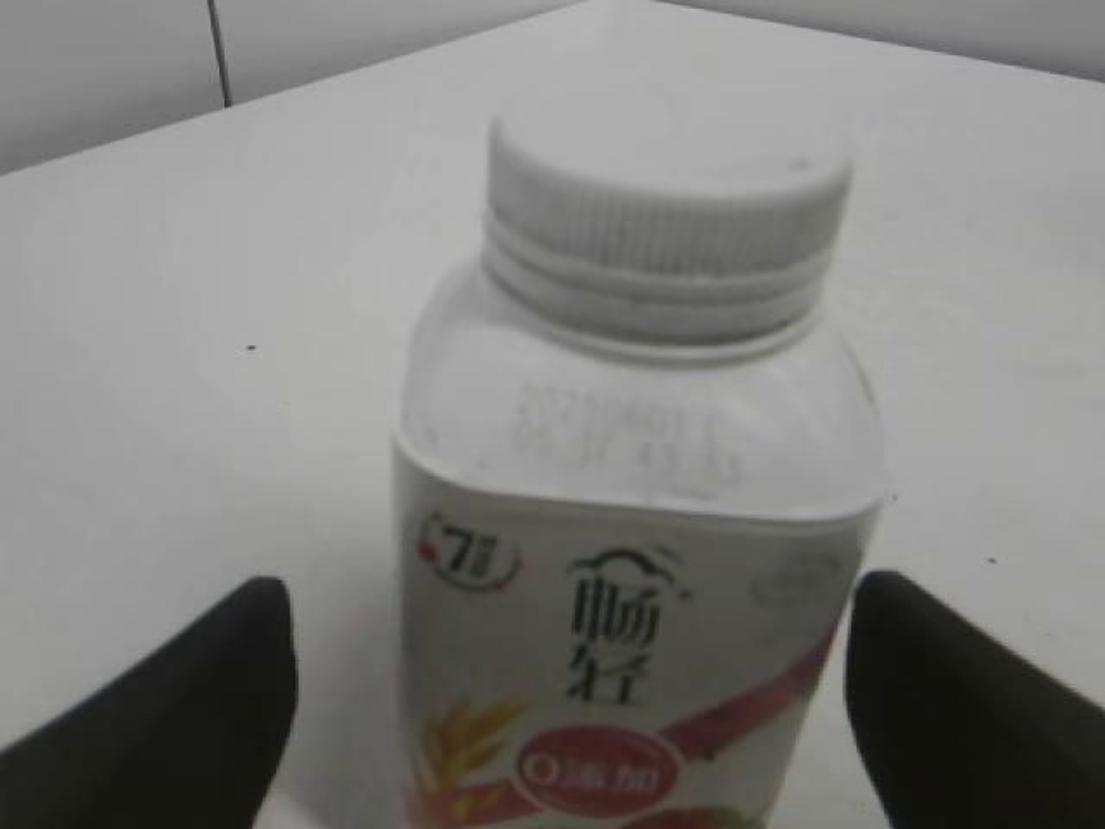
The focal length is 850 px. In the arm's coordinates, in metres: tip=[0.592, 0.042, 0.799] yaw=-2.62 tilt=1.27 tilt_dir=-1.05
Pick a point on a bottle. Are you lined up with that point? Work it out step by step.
Bottle: pixel (599, 577)
Spot straight below the gripper: (557, 810)
Gap right in the picture ≈ 0.001 m
Gap up in the picture ≈ -0.014 m, after correcting for the viewing angle (in raw pixels, the point is above the landing spot)
Picture right, in the arm's axes = (cos(yaw), sin(yaw)) = (cos(-2.62), sin(-2.62)) = (-0.867, -0.498)
Picture up, in the arm's axes = (-sin(yaw), cos(yaw)) = (0.498, -0.867)
Move = gap right × picture right + gap up × picture up = 0.001 × (-0.867, -0.498) + (-0.014) × (0.498, -0.867) = (-0.008, 0.012) m
Target = tip + move = (0.592, 0.042) + (-0.008, 0.012) = (0.584, 0.054) m
Length of the move = √((-0.008)² + 0.012²) = 0.014 m
Lined up (within 0.02 m)? 0.014 < 0.02, so yes
